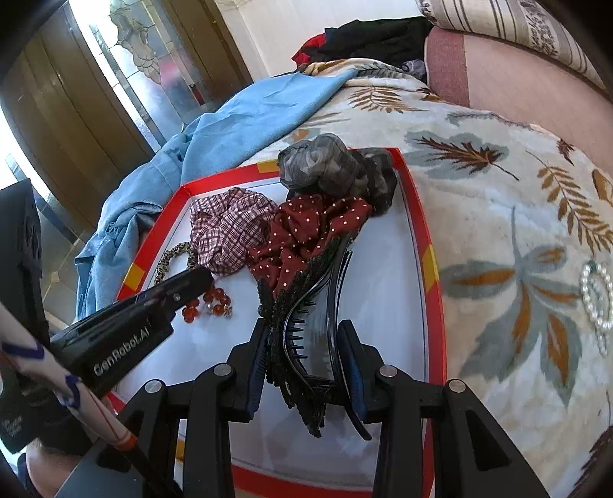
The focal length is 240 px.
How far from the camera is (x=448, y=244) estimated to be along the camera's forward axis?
0.155 meters

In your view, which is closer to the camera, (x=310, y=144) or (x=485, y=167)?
(x=310, y=144)

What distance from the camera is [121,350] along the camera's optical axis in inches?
2.56

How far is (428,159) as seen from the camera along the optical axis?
216 millimetres

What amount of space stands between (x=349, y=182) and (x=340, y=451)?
0.158 metres

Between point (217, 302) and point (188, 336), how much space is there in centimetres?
3.8

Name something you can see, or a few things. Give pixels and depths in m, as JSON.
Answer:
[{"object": "leafy bedspread", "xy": [497, 199], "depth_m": 0.159}]

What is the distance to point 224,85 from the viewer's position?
820mm

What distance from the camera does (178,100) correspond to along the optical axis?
2.337 feet

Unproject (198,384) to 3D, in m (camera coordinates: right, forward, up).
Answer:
(-0.033, 0.062, -0.038)

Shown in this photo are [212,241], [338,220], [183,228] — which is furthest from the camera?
[183,228]

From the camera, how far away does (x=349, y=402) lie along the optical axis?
0.086 metres

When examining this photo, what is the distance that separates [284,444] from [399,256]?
14.4 centimetres

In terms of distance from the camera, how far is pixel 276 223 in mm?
155

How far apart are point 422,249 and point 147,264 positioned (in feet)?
0.859

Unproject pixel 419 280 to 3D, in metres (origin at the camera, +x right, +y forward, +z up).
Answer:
(0.076, 0.139, -0.011)

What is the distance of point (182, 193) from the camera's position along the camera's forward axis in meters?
0.268

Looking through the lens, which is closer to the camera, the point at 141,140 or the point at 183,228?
the point at 183,228
